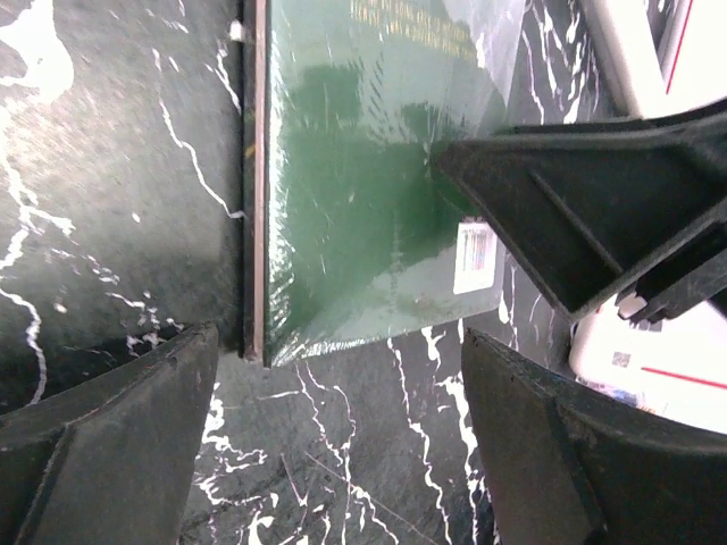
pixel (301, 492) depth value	19.1 centimetres.
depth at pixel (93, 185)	12.2 centimetres.
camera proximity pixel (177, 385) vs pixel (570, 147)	Pixel (177, 385).
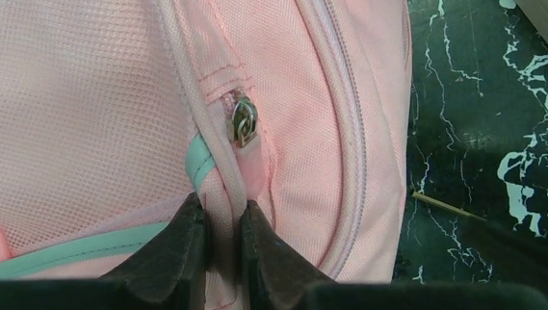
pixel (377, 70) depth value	16.8 centimetres.
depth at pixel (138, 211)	14.8 centimetres.
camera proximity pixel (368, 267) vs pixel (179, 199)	Pixel (179, 199).
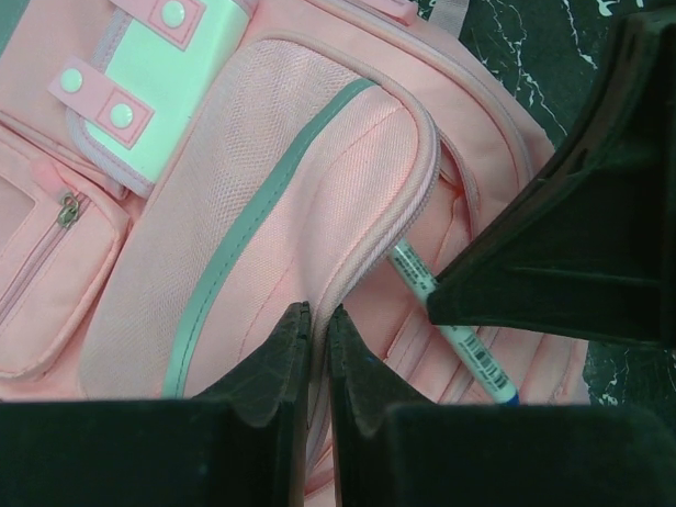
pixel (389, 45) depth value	23.8 centimetres.
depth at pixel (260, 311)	16.4 centimetres.
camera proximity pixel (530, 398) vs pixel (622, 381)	Pixel (530, 398).
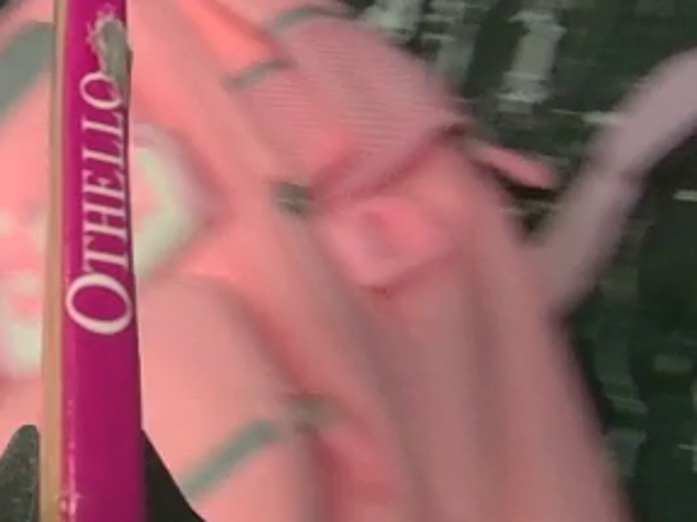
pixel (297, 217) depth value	39.4 centimetres.
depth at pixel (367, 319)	36.9 centimetres.
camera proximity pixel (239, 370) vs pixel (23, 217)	Pixel (239, 370).
